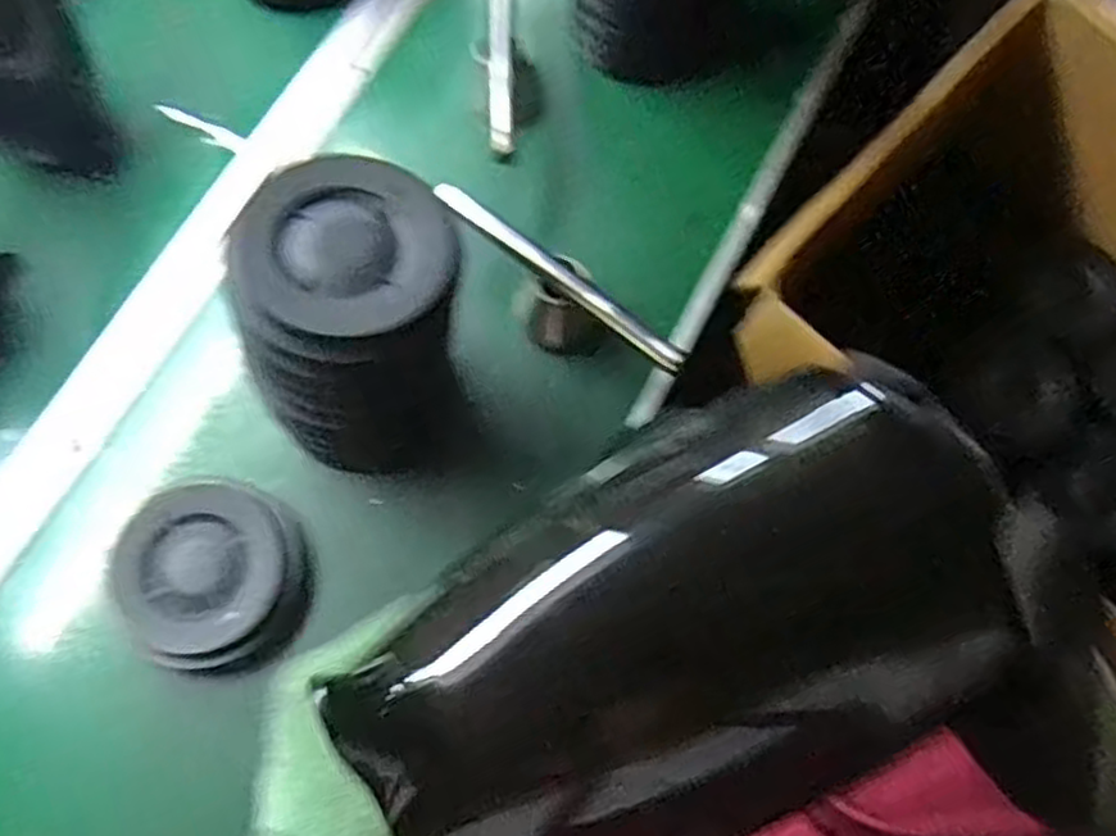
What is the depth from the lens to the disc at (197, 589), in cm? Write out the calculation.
Edge pixels: (106, 576), (314, 576)
True span across the view ≈ 13.8 cm
Apparent span = 314 - 106 = 208 px
Focal length ≈ 890 px
Distance from the camera = focal length * true span / apparent span = 890 * 13.8 / 208 = 59.0 cm
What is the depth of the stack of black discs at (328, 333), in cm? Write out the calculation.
Edge pixels: (342, 155), (342, 471)
True span across the view ≈ 19.2 cm
Apparent span = 471 - 155 = 316 px
Distance from the camera = focal length * true span / apparent span = 890 * 19.2 / 316 = 54.1 cm
